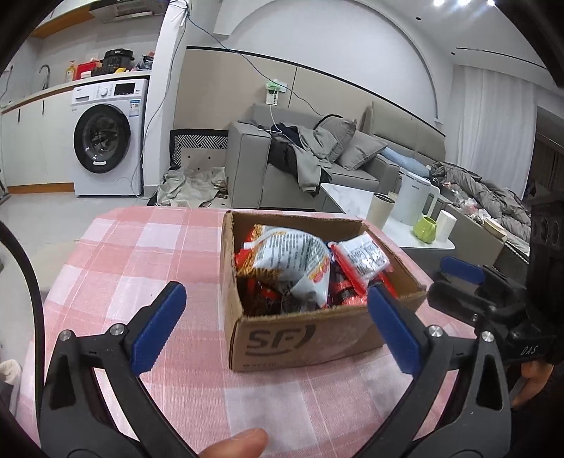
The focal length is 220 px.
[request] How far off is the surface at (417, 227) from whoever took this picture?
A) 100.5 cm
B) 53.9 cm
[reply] A
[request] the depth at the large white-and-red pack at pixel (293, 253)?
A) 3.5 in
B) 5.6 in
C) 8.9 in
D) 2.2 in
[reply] C
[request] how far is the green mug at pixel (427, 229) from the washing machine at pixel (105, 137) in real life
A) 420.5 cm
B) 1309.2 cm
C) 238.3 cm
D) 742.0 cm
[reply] C
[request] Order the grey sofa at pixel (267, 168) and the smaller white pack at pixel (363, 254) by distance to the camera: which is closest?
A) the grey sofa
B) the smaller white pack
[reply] B
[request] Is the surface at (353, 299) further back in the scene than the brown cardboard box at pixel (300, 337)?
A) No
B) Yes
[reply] B
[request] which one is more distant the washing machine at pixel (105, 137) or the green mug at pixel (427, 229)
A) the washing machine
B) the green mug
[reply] A
